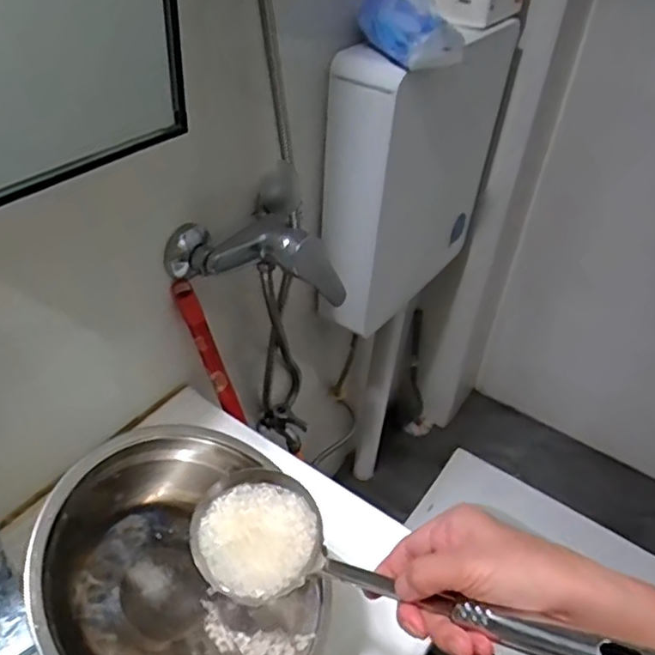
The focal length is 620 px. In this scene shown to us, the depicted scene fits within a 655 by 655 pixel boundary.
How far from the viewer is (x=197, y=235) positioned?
0.67 meters

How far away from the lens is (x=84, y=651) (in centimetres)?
40.7

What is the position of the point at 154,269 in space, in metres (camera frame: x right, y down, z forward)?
(-0.214, -0.072, 0.768)

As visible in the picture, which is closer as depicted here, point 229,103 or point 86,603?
point 86,603

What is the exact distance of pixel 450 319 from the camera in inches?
55.90

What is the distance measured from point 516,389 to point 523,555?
4.928 feet

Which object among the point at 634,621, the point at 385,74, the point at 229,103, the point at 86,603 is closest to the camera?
the point at 634,621

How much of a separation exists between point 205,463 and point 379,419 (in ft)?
2.78

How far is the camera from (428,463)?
1.46 m

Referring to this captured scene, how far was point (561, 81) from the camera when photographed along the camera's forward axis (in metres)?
1.18

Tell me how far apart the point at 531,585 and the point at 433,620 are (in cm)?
6.2

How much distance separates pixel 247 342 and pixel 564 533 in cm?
95.2

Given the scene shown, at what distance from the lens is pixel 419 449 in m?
1.48

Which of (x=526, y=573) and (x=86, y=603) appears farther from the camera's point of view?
(x=86, y=603)

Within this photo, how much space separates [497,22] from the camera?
36.08 inches

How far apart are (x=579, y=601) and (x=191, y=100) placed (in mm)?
591

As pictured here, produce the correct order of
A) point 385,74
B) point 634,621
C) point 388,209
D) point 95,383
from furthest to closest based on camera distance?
point 388,209
point 95,383
point 385,74
point 634,621

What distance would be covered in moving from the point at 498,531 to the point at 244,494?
20.0 centimetres

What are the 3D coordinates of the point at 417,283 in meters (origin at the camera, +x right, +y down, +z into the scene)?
(0.160, -0.077, 1.102)

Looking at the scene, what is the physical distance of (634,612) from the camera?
310 mm

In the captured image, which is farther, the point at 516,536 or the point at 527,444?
the point at 527,444

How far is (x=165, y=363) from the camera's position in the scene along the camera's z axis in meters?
0.80

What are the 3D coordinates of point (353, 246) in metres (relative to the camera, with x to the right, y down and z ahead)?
(0.036, -0.113, 0.875)
